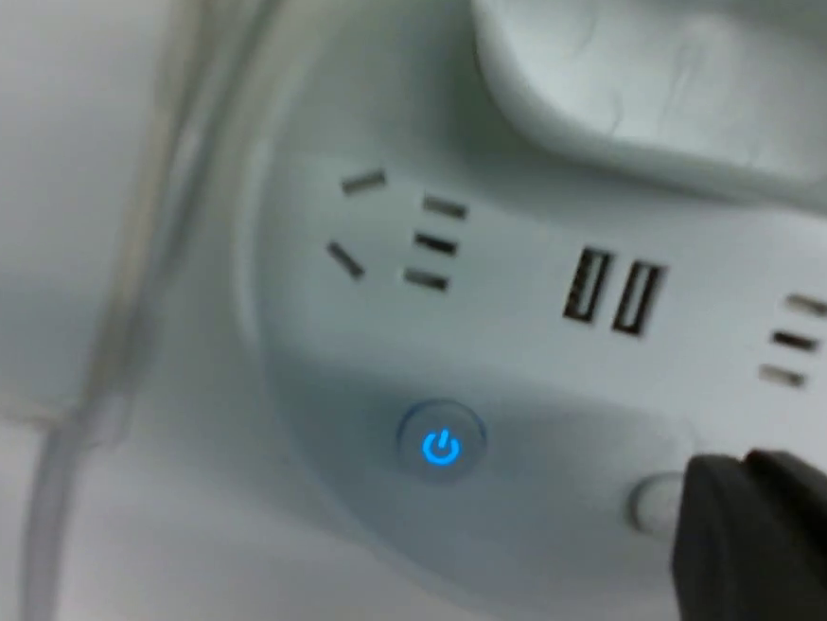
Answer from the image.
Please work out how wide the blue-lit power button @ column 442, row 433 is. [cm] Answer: 1.5
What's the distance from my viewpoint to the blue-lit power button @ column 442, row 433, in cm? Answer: 14.9
